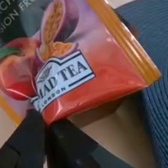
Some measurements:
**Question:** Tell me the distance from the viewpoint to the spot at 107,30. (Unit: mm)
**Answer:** 98 millimetres

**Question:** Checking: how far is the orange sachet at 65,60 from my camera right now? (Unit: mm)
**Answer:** 100 millimetres

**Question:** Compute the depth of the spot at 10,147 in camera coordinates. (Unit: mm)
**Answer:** 71 millimetres

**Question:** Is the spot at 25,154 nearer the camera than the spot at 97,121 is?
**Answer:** Yes

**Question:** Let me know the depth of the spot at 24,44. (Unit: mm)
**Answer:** 108 millimetres

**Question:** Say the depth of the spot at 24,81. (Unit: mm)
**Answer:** 106 millimetres

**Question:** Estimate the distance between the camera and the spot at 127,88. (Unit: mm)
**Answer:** 94 millimetres

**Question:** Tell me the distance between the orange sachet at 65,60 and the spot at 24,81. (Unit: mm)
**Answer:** 20 millimetres

